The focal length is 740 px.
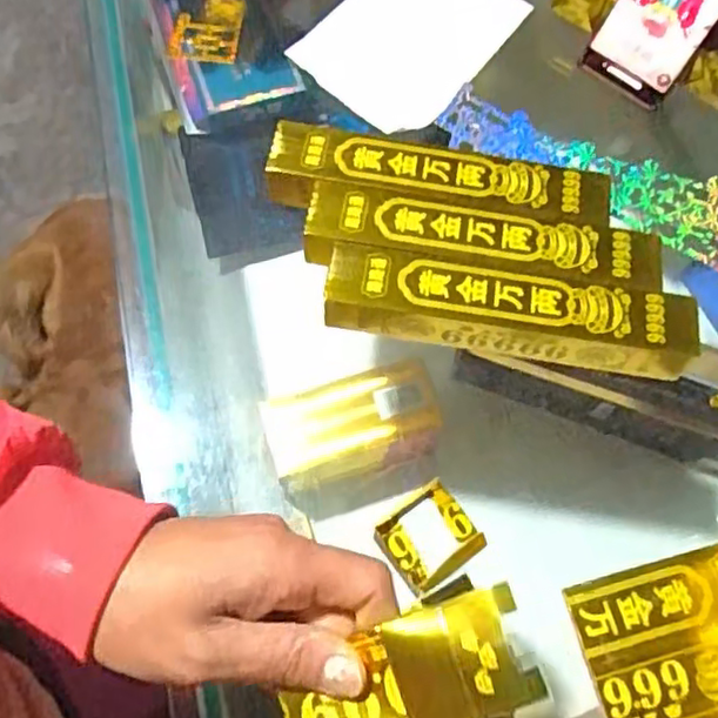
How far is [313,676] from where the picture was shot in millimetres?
286

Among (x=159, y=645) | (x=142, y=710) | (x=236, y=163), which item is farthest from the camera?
(x=236, y=163)

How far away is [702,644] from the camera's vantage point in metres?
0.420

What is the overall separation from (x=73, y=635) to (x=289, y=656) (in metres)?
0.078

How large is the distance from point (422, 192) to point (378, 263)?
0.204 feet

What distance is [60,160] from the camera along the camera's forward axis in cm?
159.2

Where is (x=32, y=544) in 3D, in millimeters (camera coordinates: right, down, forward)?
(-119, 67, 286)

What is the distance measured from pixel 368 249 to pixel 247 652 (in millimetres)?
264

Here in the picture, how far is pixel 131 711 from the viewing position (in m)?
0.569

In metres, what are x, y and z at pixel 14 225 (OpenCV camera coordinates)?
(-0.694, -0.274, 1.512)

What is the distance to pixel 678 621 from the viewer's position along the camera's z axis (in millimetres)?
429

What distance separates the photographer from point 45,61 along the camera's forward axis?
1.726 meters

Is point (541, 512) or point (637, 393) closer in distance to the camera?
point (637, 393)

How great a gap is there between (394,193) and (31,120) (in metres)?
1.443

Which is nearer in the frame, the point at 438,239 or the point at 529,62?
the point at 438,239

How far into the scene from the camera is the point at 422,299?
460mm

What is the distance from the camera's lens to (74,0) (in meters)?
1.747

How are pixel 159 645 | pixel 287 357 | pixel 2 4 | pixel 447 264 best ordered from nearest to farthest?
1. pixel 159 645
2. pixel 447 264
3. pixel 287 357
4. pixel 2 4

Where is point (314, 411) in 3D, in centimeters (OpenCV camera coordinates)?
(-3.7, 4.3, 63.9)

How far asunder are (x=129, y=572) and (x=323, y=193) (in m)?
0.286

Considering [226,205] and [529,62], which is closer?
[529,62]

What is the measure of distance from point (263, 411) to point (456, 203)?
255mm

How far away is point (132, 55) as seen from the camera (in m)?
0.810
